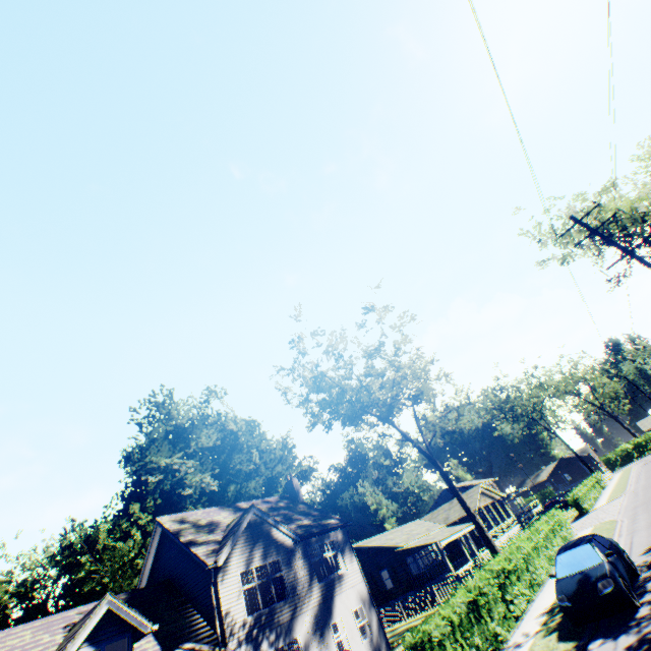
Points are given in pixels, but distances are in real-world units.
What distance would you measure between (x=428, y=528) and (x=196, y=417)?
113 feet

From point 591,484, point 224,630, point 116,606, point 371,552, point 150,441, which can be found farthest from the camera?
point 150,441

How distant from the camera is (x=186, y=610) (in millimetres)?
16625

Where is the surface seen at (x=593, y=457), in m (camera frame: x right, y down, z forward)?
(64.85, 31.87, 78.75)

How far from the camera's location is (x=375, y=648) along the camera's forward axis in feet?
62.1

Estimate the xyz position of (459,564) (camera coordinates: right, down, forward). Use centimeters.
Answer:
(1527, 2723, 3716)

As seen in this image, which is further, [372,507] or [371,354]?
[372,507]

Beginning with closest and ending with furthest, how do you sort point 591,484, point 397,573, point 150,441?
point 397,573 < point 591,484 < point 150,441

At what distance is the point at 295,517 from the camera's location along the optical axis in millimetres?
23500

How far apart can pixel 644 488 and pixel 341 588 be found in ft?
89.7

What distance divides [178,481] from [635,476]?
56.7 m

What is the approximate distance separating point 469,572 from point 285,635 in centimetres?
1415

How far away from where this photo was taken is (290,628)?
55.0 feet

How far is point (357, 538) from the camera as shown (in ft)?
226

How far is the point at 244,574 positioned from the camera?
17.1 metres

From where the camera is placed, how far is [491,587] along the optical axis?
520 inches

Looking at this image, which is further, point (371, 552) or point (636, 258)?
point (371, 552)

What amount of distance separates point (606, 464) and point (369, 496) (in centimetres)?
5046

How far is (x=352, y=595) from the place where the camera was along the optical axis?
66.4 feet

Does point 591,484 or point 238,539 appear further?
point 591,484

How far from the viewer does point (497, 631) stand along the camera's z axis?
1161 cm

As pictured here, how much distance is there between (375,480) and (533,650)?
75.1 meters

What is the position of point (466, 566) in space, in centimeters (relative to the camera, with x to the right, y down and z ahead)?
(1298, 2217, 3000)
